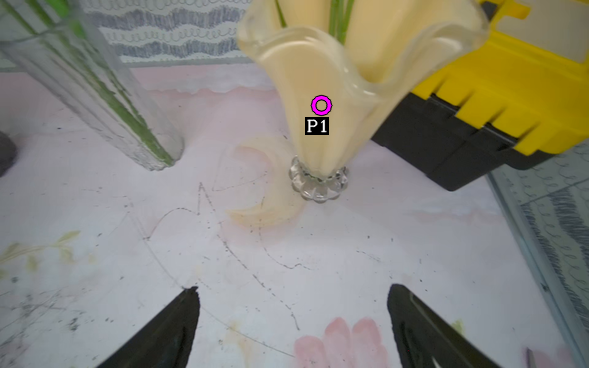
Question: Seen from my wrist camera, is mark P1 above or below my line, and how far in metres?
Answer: 0.068 m up

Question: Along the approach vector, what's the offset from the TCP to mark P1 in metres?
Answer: 0.083 m

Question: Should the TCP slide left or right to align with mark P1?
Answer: right

